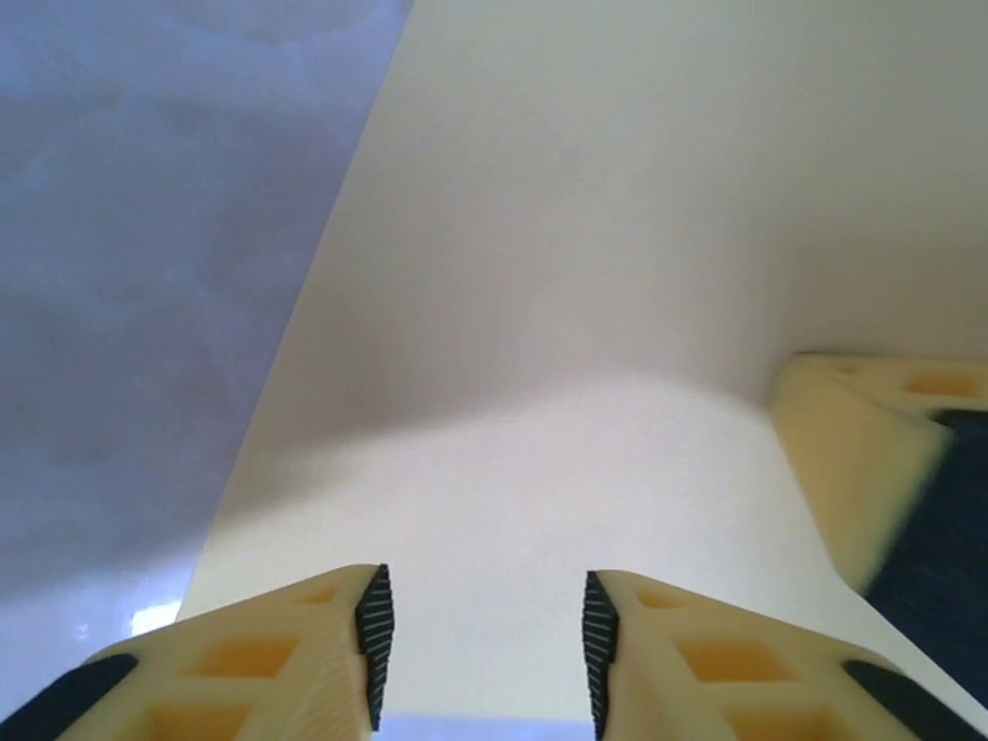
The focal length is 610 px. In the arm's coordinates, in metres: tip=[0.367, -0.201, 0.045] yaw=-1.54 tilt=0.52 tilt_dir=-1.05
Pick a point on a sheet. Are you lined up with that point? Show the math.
Sheet: pixel (525, 294)
Where the gripper would land: (418, 518)
Offset right in the image ~ 0.022 m
Offset up in the image ~ 0.044 m
Image right, in the arm's axes = (cos(yaw), sin(yaw)) = (cos(-1.54), sin(-1.54)) = (0.031, -1.000)
Image up, in the arm's axes = (-sin(yaw), cos(yaw)) = (1.000, 0.031)
Move = offset right * image right + offset up * image up = 0.022 * (0.031, -1.000) + 0.044 * (1.000, 0.031) = (0.045, -0.021) m
Goal = tip + move = (0.367, -0.201) + (0.045, -0.021) = (0.412, -0.222) m
Length of the move = sqrt(0.045**2 + (-0.021)**2) = 0.050 m
Lined up (within 0.02 m)? 0.050 >= 0.02, so no
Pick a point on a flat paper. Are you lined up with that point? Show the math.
Flat paper: pixel (588, 280)
Where the gripper would land: (418, 518)
Offset right in the image ~ 0.036 m
Offset up in the image ~ 0.047 m
Image right, in the arm's axes = (cos(yaw), sin(yaw)) = (cos(-1.54), sin(-1.54)) = (0.031, -1.000)
Image up, in the arm's axes = (-sin(yaw), cos(yaw)) = (1.000, 0.031)
Move = offset right * image right + offset up * image up = 0.036 * (0.031, -1.000) + 0.047 * (1.000, 0.031) = (0.048, -0.035) m
Goal = tip + move = (0.367, -0.201) + (0.048, -0.035) = (0.415, -0.236) m
Length of the move = sqrt(0.048**2 + (-0.035)**2) = 0.059 m
Lined up (within 0.02 m)? 0.059 >= 0.02, so no
